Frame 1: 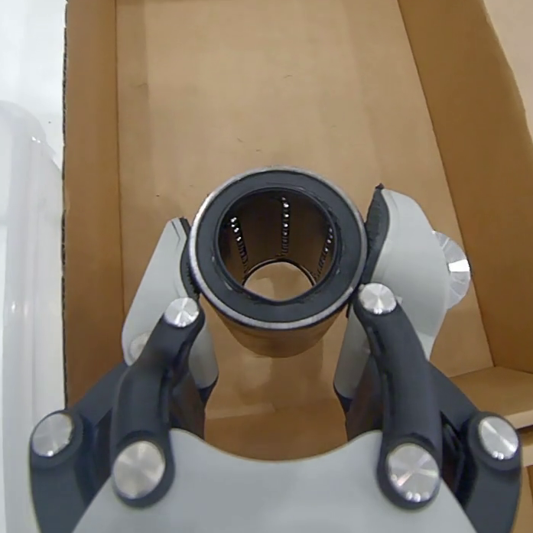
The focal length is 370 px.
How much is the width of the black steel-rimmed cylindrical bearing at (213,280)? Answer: 49mm wide.
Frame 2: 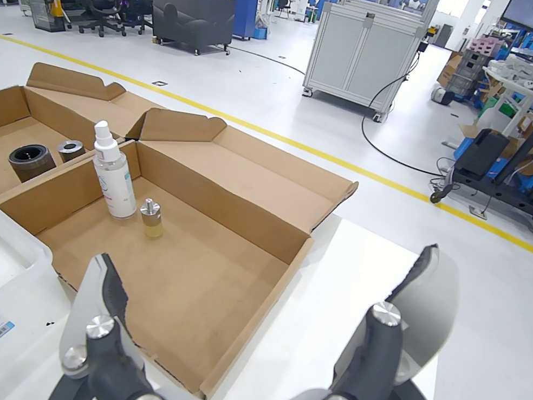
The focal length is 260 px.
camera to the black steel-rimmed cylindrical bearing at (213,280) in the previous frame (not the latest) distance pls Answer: It's about 101mm away.
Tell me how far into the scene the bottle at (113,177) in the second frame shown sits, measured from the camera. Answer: The bottle at (113,177) in the second frame shown sits about 336mm away.
